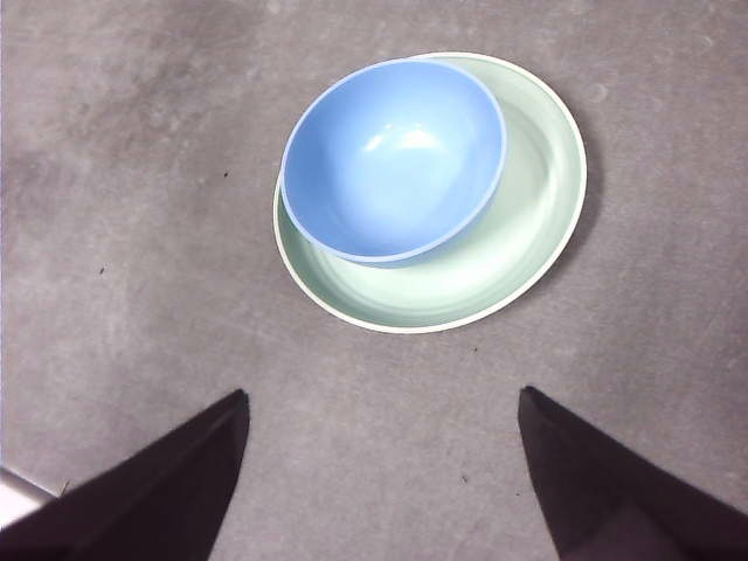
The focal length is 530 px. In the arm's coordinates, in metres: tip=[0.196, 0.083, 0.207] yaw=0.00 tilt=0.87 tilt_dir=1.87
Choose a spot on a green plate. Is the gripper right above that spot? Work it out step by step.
Green plate: pixel (450, 291)
Where the gripper would land: (496, 477)
Offset right in the image: about -0.016 m
Offset up in the image: about 0.105 m
Image right, in the arm's axes = (cos(yaw), sin(yaw)) = (cos(0.00), sin(0.00)) = (1.000, 0.000)
Image up, in the arm's axes = (-sin(yaw), cos(yaw)) = (0.000, 1.000)
Move = offset right * image right + offset up * image up = -0.016 * (1.000, 0.000) + 0.105 * (0.000, 1.000) = (-0.016, 0.105) m
New position = tip + move = (0.196, 0.083) + (-0.016, 0.105) = (0.180, 0.188) m
Length of the move = sqrt((-0.016)^2 + 0.105^2) = 0.106 m
Lined up (within 0.02 m)? 0.106 >= 0.02, so no
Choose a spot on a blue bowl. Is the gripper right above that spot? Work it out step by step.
Blue bowl: pixel (393, 158)
Where the gripper would land: (496, 477)
Offset right in the image: about -0.051 m
Offset up in the image: about 0.211 m
Image right, in the arm's axes = (cos(yaw), sin(yaw)) = (cos(0.00), sin(0.00)) = (1.000, 0.000)
Image up, in the arm's axes = (-sin(yaw), cos(yaw)) = (0.000, 1.000)
Move = offset right * image right + offset up * image up = -0.051 * (1.000, 0.000) + 0.211 * (0.000, 1.000) = (-0.051, 0.211) m
New position = tip + move = (0.196, 0.083) + (-0.051, 0.211) = (0.145, 0.294) m
Length of the move = sqrt((-0.051)^2 + 0.211^2) = 0.217 m
Lined up (within 0.02 m)? 0.217 >= 0.02, so no
